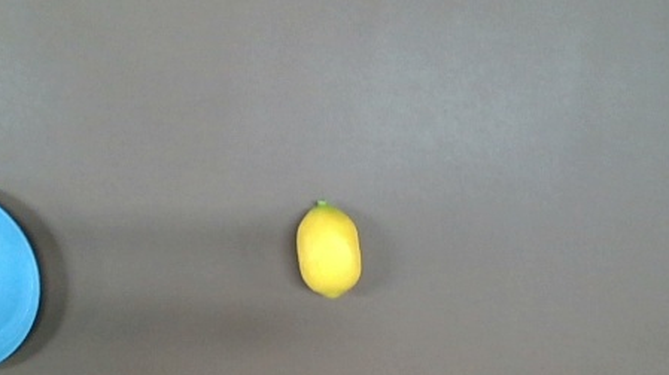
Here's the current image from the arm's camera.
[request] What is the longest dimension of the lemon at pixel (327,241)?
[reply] 9.1 centimetres
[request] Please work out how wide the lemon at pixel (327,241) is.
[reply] 5.5 centimetres
